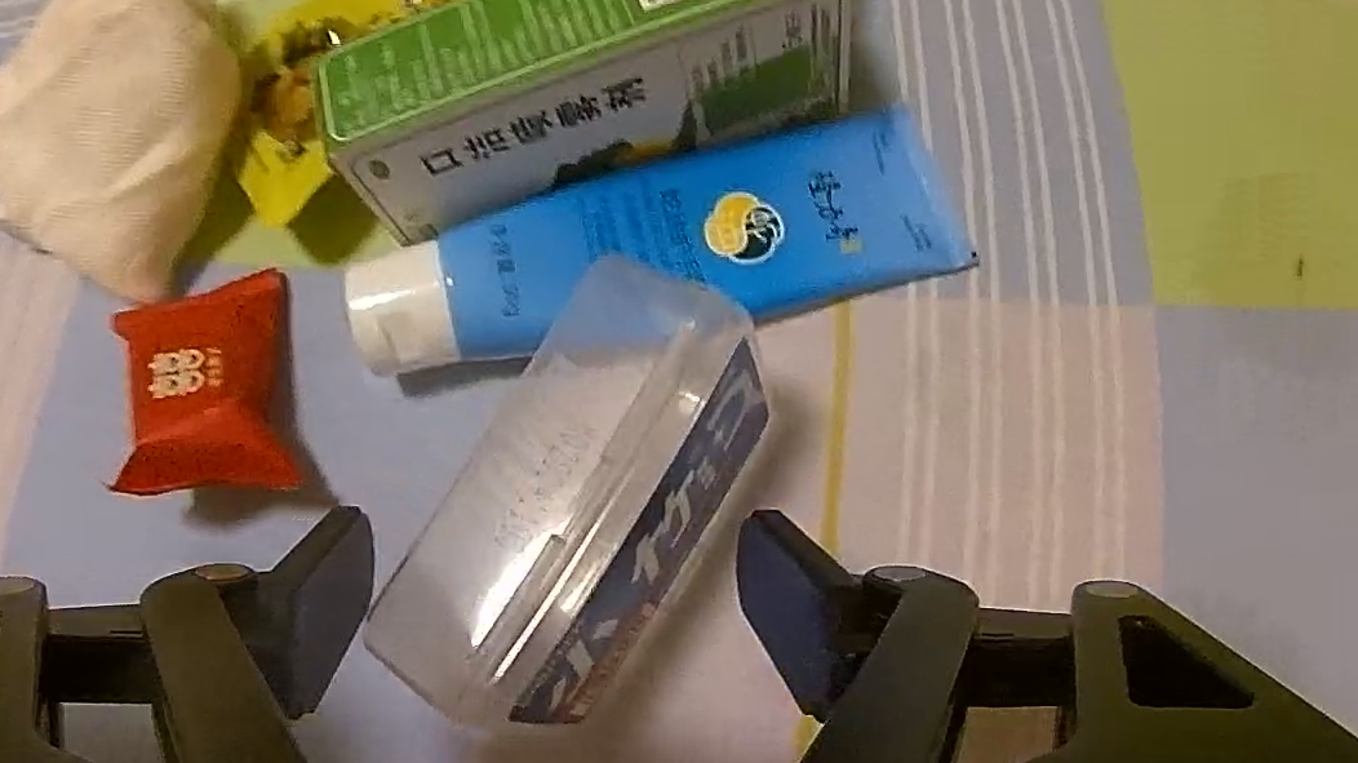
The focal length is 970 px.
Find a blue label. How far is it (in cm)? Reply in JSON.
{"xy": [677, 528], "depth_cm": 16.8}
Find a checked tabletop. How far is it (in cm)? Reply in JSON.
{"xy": [1202, 439], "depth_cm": 17.7}
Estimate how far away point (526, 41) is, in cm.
19.1
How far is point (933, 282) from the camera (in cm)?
20.8
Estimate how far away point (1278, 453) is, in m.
0.17
